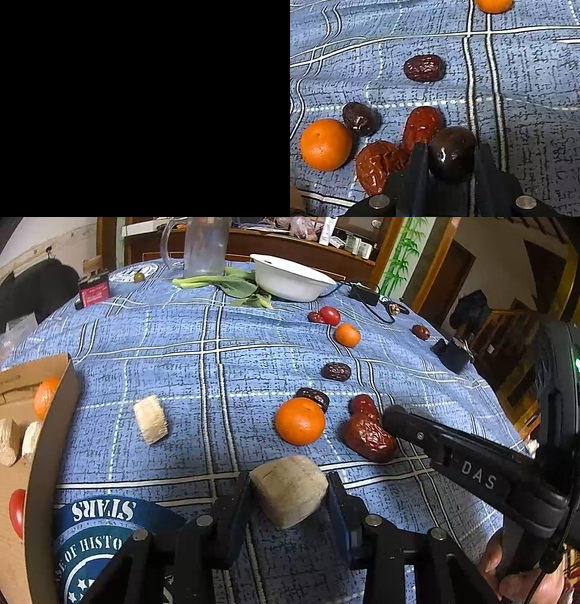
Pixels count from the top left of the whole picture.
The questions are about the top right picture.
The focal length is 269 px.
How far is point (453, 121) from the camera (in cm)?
15.4
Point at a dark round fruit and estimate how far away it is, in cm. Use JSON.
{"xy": [452, 154], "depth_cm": 11.5}
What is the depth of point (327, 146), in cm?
14.3
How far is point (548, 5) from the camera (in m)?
0.211
